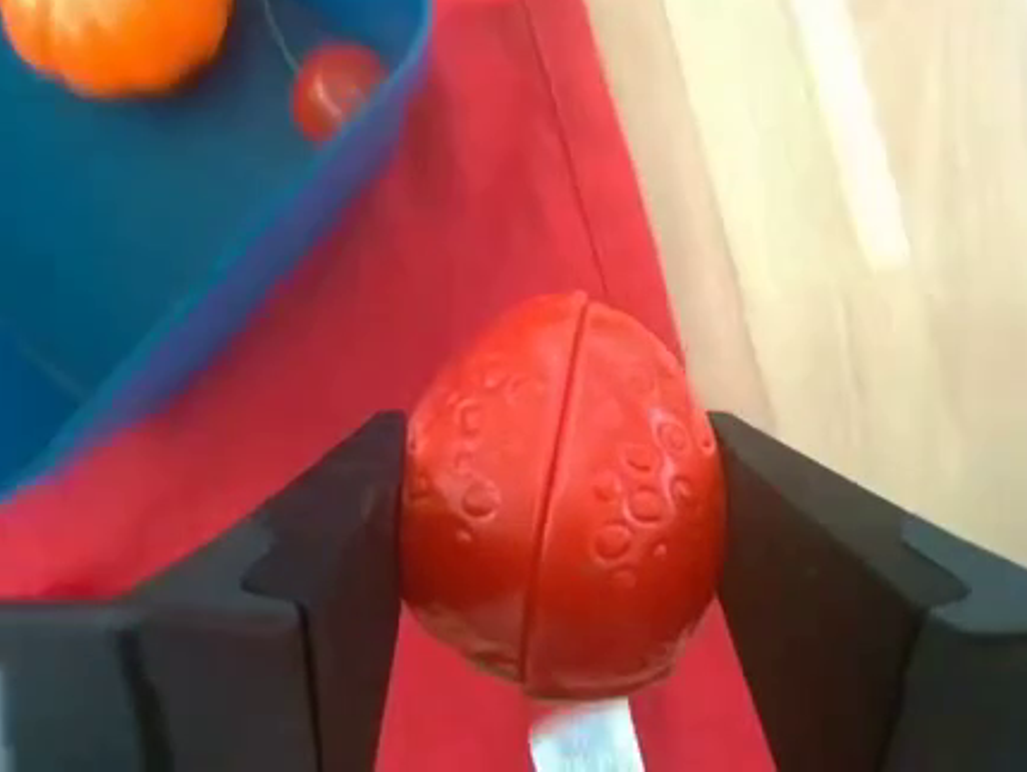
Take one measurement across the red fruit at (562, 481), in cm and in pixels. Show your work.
True size ~ 5.0 cm
Edge pixels: (562, 295), (562, 701)
Apparent size = 701 - 295 = 406 px
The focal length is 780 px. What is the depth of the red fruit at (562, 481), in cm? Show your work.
Depth = focal length * true size / apparent size = 780 * 5.0 / 406 = 9.6 cm
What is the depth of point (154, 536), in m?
0.189
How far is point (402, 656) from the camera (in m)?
0.191
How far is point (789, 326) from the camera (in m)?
0.201
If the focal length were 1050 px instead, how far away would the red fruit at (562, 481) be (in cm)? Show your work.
Depth = focal length * true size / apparent size = 1050 * 5.0 / 406 = 12.9 cm
